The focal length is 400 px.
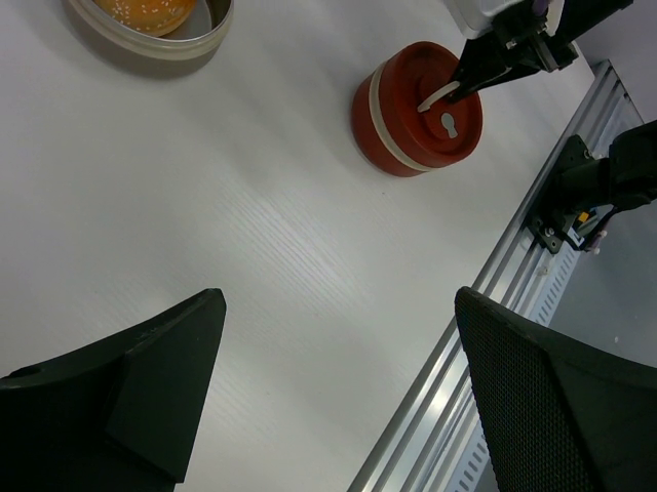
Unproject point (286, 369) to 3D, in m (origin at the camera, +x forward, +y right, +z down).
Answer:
(0.341, -0.040, 0.105)

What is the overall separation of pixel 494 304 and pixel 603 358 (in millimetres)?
39

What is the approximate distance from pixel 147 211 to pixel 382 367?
0.253 metres

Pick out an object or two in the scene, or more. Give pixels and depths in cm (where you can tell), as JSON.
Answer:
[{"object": "aluminium rail", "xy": [493, 277], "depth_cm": 48.5}, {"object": "tin", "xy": [205, 35]}]

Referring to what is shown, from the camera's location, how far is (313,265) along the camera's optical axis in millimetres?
364

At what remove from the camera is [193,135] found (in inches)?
12.67

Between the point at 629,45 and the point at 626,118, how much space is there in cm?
12.0

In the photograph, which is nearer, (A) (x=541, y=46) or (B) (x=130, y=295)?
(A) (x=541, y=46)

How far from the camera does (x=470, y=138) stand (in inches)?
15.07

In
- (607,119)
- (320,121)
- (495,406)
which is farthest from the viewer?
(607,119)

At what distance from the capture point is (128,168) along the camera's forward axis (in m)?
0.295

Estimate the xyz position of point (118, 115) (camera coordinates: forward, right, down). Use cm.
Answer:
(29.5, -16.0, -9.8)

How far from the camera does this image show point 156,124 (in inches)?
12.13

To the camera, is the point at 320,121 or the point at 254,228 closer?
the point at 254,228

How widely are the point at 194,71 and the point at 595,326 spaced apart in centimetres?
61.8

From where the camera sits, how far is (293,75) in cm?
37.5

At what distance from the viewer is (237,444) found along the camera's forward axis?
1.026ft

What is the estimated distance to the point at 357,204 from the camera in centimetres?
39.6
